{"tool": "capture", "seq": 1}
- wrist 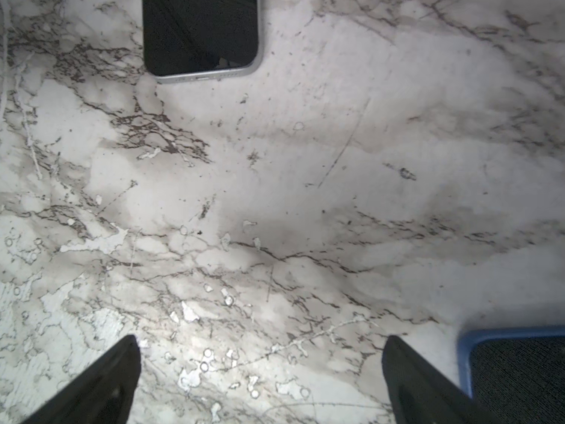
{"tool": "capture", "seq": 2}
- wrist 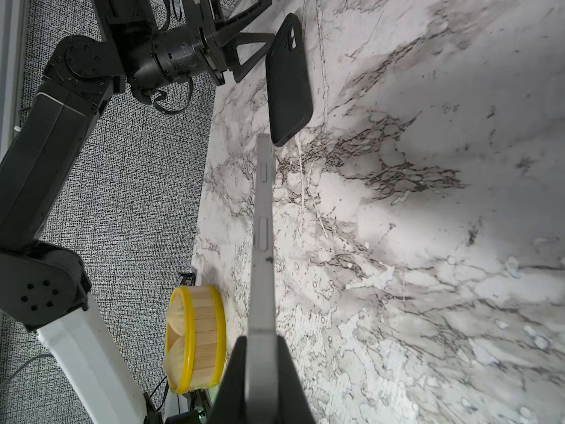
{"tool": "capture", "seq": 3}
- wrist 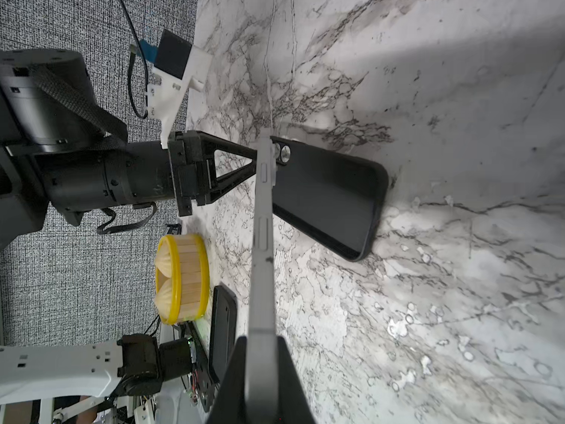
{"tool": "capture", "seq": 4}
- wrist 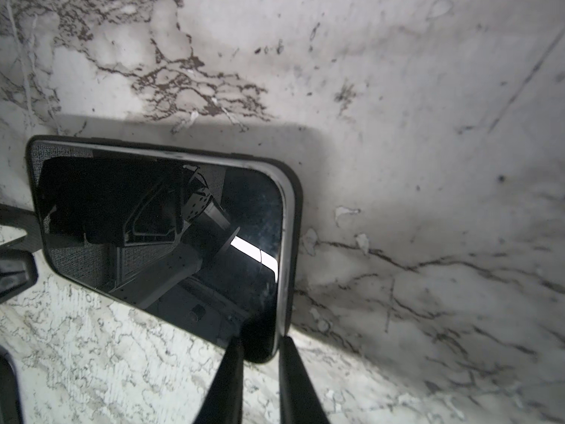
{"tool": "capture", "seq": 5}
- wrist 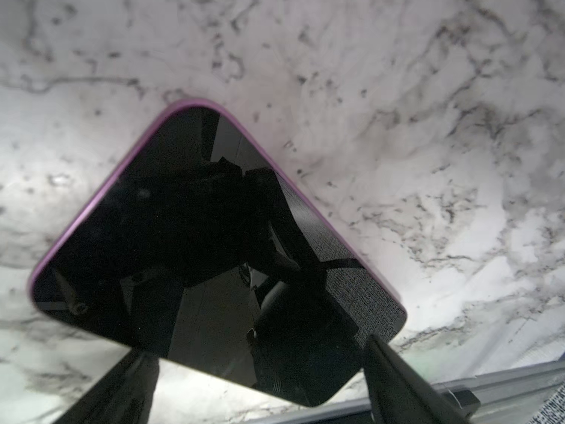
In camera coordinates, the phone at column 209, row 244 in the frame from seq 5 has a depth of 8.1 centimetres.
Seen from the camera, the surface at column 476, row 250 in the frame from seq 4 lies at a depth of 8.2 centimetres.
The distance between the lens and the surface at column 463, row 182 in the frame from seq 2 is 15.9 centimetres.
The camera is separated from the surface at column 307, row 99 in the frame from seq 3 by 25.7 centimetres.
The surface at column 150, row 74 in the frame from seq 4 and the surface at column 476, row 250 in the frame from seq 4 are 13.7 centimetres apart.
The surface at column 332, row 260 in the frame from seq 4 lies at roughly 9.6 centimetres from the camera.
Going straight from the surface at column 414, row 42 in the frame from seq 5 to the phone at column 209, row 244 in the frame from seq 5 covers 9.0 centimetres.
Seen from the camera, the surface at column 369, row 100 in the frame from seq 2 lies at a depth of 21.9 centimetres.
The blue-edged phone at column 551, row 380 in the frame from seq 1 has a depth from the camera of 13.4 centimetres.
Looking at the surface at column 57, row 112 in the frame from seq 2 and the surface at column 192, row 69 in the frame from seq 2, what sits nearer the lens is the surface at column 57, row 112 in the frame from seq 2.
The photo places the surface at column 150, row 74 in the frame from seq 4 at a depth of 10.5 centimetres.
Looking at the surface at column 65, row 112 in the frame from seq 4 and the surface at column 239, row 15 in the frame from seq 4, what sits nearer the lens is the surface at column 239, row 15 in the frame from seq 4.
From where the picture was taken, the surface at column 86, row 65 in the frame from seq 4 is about 11.5 centimetres away.
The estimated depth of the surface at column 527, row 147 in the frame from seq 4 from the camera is 7.4 centimetres.
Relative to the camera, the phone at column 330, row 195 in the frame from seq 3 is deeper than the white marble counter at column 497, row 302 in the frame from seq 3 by 8.1 centimetres.
